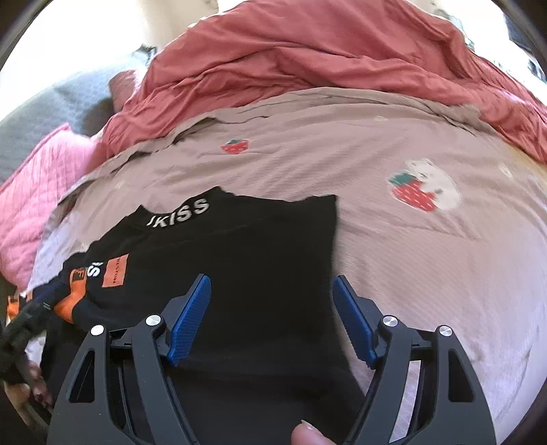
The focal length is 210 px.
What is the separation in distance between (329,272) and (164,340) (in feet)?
0.407

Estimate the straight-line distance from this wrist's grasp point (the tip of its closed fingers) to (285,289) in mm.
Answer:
30

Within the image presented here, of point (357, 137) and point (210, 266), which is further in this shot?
point (357, 137)

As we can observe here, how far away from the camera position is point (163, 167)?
0.371 meters

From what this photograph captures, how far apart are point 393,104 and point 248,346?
47.3 cm

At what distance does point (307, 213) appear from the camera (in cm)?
19.5

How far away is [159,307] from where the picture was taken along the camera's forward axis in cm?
16.6

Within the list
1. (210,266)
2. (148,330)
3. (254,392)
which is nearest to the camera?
(148,330)

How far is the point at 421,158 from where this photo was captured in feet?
0.745

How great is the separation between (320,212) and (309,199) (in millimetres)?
26

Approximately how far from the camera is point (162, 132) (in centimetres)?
46.5

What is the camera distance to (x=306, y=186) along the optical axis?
246 millimetres

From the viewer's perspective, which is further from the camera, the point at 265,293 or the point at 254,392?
the point at 265,293

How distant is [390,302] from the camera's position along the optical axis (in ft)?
0.434

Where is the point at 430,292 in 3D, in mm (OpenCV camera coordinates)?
(126, 53, 125)

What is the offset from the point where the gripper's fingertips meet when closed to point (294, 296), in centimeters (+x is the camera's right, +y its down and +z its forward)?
(1.6, 1.6, 1.9)

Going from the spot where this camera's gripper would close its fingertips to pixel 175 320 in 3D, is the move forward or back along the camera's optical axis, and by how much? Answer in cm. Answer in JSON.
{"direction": "back", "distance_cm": 5.5}

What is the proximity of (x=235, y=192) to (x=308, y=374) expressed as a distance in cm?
22.7

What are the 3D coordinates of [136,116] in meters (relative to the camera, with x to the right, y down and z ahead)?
(-0.409, -0.330, 0.474)

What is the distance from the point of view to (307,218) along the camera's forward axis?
0.627 feet

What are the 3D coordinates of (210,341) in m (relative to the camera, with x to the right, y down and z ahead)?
(-0.046, 0.089, 0.138)

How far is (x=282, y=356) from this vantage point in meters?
0.119

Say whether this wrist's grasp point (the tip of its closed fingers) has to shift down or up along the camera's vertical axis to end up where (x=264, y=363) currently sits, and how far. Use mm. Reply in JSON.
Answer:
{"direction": "down", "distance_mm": 55}

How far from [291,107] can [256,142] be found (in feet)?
0.479

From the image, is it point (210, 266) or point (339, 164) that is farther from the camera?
point (339, 164)

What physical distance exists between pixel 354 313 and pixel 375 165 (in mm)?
219

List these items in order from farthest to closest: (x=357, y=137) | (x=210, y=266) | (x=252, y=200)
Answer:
(x=357, y=137) > (x=252, y=200) > (x=210, y=266)
